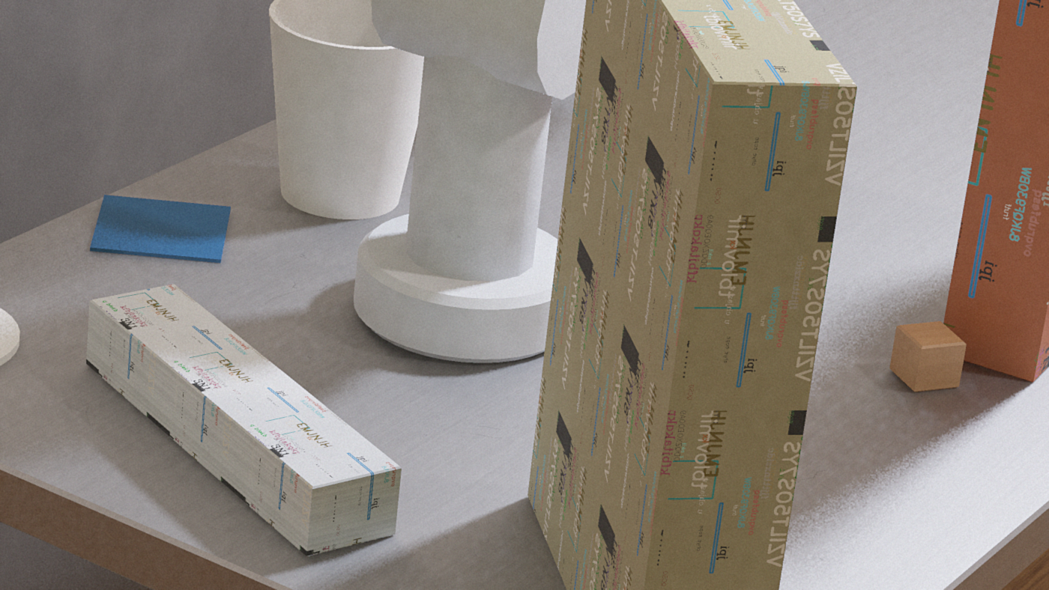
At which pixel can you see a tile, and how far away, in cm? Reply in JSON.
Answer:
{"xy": [161, 228], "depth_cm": 178.2}

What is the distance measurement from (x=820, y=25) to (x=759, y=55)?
865 millimetres

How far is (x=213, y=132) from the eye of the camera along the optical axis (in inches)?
97.63

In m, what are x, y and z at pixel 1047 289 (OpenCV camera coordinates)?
(0.259, -0.003, 1.706)

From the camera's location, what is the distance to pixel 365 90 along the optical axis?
5.836 ft

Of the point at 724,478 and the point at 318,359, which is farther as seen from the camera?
the point at 318,359

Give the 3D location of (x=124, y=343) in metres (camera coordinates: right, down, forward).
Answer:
(-0.186, 0.022, 1.602)

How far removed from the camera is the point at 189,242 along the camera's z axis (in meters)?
1.770

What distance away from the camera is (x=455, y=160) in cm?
166.1

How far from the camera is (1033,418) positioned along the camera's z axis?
66.62 inches

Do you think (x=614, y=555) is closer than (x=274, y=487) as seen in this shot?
Yes

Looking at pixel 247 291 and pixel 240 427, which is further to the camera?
pixel 247 291

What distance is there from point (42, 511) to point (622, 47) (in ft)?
1.144

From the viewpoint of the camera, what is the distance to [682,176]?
51.73 inches

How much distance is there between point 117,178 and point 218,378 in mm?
852

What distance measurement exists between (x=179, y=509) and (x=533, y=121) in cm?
27.4

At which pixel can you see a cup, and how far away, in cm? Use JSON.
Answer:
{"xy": [341, 108], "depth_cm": 178.4}

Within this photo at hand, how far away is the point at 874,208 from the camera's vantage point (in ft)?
6.258

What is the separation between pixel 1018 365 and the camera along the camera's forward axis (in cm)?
172.8
